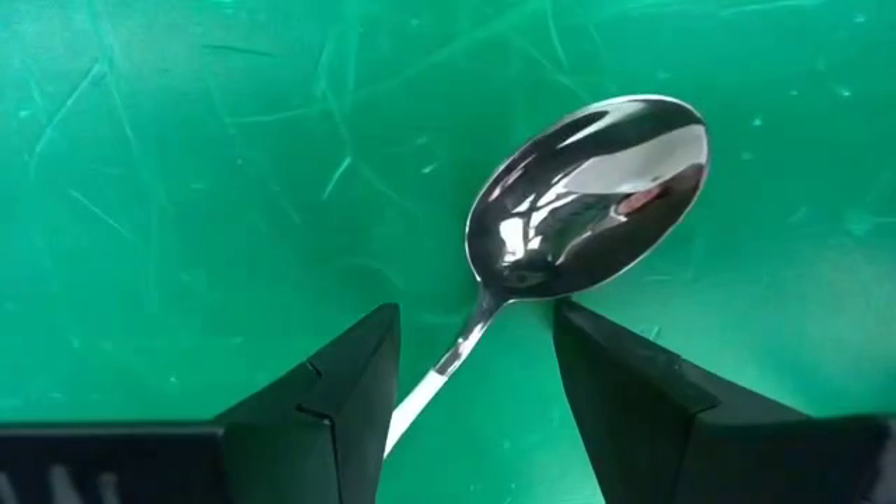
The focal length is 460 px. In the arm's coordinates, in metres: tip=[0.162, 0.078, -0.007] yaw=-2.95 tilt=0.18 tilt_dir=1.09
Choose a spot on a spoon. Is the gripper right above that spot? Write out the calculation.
Spoon: at (588, 196)
Spot straight below the gripper: (489, 321)
Error right in the picture ≈ 0.019 m
Error up in the picture ≈ 0.033 m
Picture right, in the arm's axes = (cos(yaw), sin(yaw)) = (cos(-2.95), sin(-2.95)) = (-0.982, -0.190)
Picture up, in the arm's axes = (-sin(yaw), cos(yaw)) = (0.190, -0.982)
Move = error right × picture right + error up × picture up = 0.019 × (-0.982, -0.190) + 0.033 × (0.190, -0.982) = (-0.012, -0.036) m
New position = tip + move = (0.162, 0.078) + (-0.012, -0.036) = (0.150, 0.042) m
Length of the move = √((-0.012)² + (-0.036)²) = 0.038 m
Lined up (within 0.02 m)? 0.038 ≥ 0.02, so no
